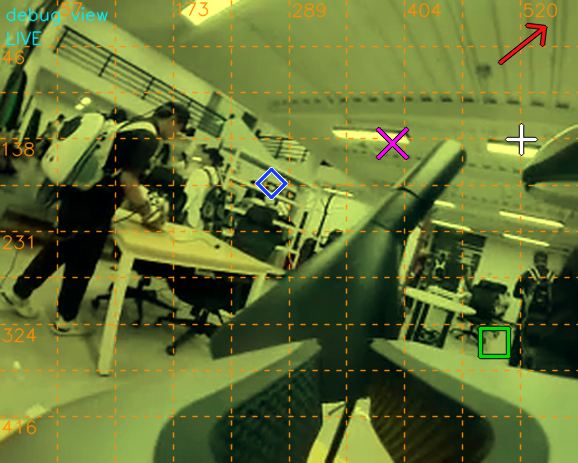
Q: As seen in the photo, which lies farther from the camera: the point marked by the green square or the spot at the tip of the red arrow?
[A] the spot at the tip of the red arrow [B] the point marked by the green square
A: B
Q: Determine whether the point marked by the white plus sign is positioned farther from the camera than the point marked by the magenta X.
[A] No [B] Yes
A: A
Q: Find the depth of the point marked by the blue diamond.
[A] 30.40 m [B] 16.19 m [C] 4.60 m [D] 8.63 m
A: C
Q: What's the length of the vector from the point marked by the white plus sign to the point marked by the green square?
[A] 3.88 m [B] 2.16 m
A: A
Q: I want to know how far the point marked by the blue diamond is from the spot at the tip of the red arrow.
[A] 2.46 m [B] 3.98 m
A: B
